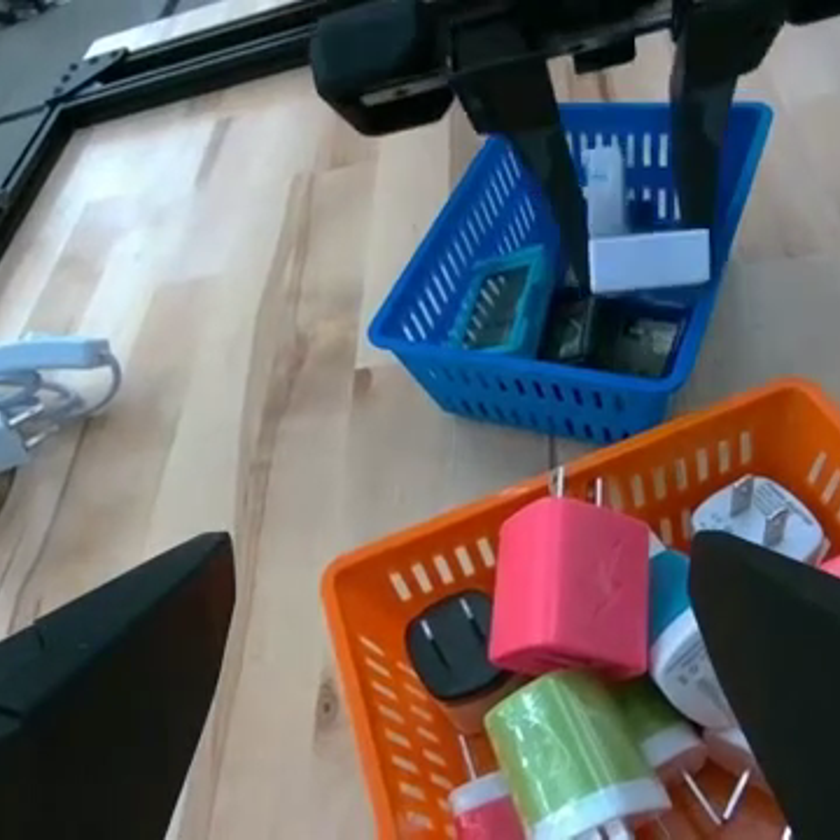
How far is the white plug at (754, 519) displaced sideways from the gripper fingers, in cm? Roughly 8.8 centimeters to the right.
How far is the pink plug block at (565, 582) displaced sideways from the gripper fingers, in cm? Roughly 2.9 centimeters to the right.
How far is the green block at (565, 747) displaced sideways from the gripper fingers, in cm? Roughly 2.7 centimeters to the right.
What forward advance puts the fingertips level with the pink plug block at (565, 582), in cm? 6.0 centimeters.
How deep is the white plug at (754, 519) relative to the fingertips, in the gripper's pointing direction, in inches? 3.6 inches more.
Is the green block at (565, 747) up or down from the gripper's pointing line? It's down in the gripper's frame.
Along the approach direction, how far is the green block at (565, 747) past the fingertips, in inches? Still 1.4 inches.
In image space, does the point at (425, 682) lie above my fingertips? No.
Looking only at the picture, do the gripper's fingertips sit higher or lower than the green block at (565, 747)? In the picture, the gripper's fingertips appear higher than the green block at (565, 747).
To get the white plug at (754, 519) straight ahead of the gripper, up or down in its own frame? Move the gripper down.
